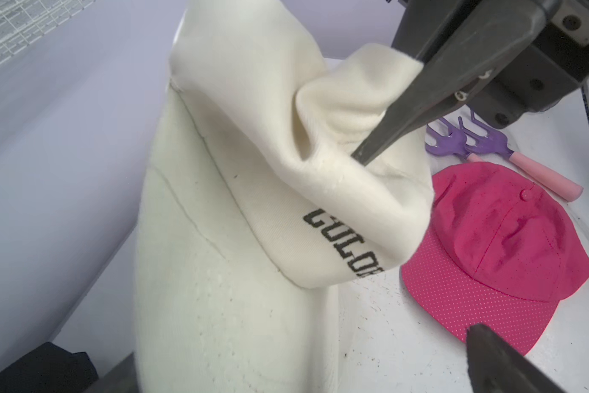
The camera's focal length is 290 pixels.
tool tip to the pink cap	34 centimeters
